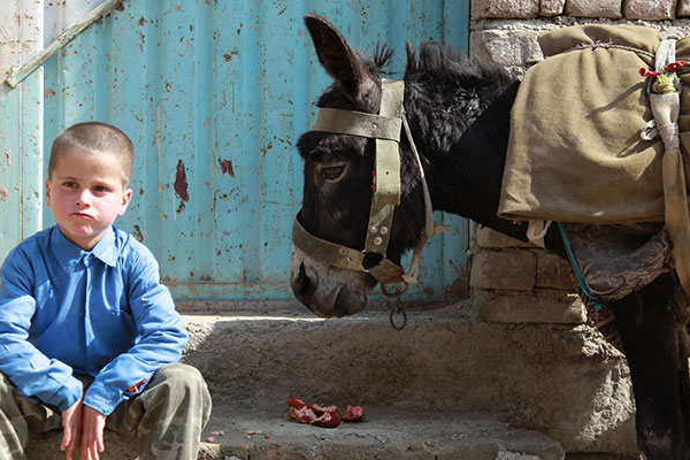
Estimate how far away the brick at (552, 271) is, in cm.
376.6
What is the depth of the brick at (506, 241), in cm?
377.5
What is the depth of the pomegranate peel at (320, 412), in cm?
353.9
